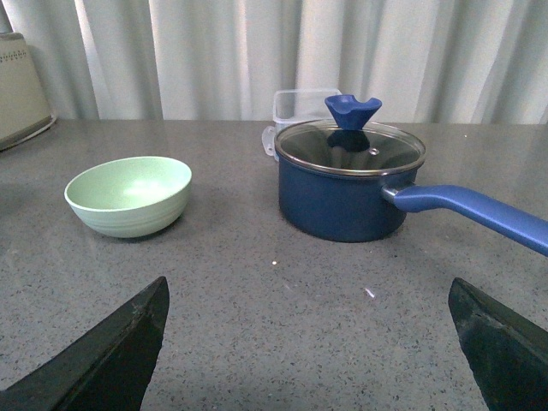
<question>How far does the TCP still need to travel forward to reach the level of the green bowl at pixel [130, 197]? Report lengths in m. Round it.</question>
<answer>0.31 m.</answer>
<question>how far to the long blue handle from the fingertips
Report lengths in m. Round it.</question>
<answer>0.21 m.</answer>
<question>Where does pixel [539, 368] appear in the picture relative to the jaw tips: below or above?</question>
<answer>Below.</answer>
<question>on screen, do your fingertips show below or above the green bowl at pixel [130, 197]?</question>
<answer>Below.</answer>
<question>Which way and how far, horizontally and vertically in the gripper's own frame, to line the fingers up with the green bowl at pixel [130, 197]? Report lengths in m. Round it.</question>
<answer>0.20 m left; 0.14 m down.</answer>
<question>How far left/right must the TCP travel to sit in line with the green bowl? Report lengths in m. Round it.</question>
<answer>0.20 m left.</answer>
